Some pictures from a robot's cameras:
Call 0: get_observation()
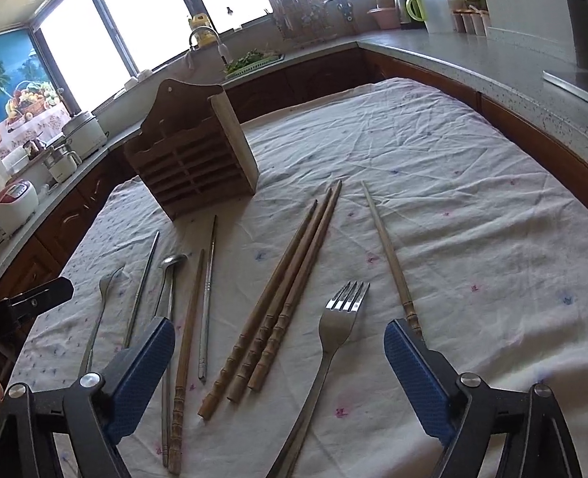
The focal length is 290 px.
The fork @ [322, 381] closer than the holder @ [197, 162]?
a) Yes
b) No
a)

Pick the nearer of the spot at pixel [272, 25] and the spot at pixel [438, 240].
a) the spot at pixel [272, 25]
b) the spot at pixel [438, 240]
b)

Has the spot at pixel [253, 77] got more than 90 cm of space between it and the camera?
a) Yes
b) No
a)

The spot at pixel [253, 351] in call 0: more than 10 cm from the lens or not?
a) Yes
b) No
a)

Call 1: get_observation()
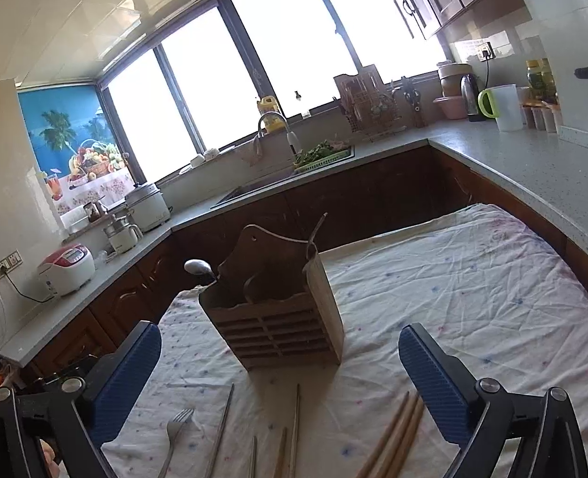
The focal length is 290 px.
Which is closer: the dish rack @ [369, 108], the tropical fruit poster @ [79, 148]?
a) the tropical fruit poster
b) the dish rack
b)

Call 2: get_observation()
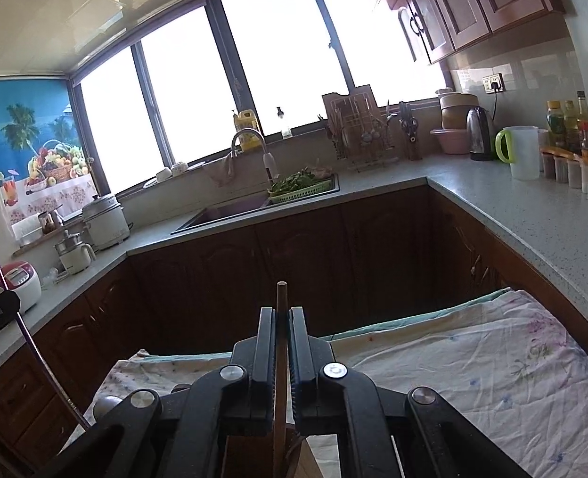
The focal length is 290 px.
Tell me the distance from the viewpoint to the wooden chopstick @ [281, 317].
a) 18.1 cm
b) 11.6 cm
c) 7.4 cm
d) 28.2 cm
b)

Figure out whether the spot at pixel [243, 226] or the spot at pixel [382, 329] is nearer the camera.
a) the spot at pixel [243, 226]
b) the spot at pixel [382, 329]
b)

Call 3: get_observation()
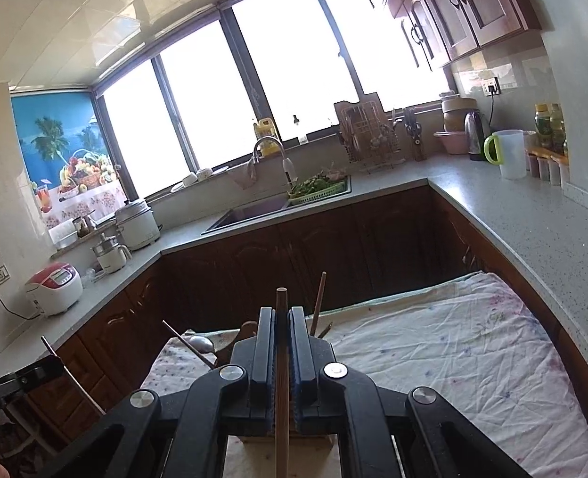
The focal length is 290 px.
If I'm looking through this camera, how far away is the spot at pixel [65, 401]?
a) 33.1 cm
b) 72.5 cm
b)

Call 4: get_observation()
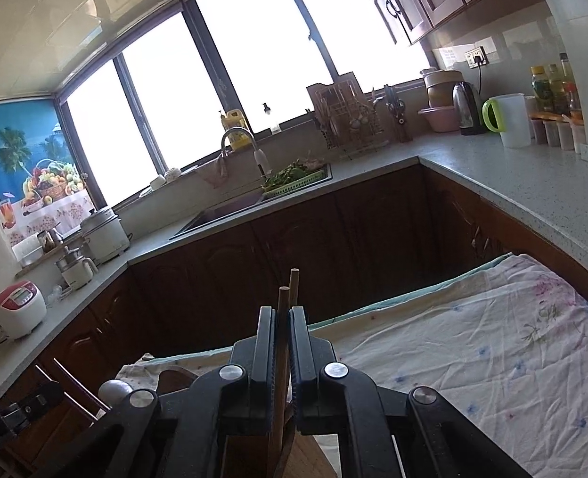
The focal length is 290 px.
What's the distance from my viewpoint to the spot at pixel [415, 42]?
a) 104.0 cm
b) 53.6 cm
a)

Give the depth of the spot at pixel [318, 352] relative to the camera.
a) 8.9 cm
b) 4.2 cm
a)

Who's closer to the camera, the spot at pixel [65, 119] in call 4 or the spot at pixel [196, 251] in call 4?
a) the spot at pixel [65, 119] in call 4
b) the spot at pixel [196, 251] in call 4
b)

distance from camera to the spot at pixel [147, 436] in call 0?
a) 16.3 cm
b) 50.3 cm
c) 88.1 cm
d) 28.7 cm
a)

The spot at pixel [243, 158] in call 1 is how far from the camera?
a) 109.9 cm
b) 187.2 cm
b)

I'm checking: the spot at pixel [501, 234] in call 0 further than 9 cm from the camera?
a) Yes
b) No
a)

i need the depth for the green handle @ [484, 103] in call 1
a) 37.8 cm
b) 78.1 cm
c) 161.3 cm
b)

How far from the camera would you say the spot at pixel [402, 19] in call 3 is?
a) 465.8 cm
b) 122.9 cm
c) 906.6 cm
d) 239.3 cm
b)

